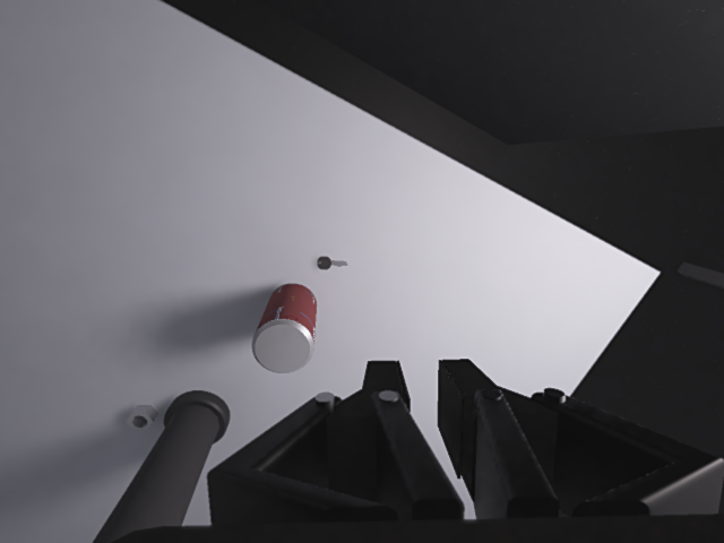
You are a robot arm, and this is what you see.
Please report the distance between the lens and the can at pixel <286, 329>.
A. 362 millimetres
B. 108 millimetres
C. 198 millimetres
A. 362 millimetres
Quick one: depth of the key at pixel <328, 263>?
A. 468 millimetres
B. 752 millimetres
A. 468 millimetres
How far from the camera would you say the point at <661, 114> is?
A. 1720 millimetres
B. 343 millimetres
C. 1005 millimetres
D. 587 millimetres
D. 587 millimetres
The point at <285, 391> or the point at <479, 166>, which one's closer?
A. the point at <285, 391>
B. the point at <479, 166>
A. the point at <285, 391>
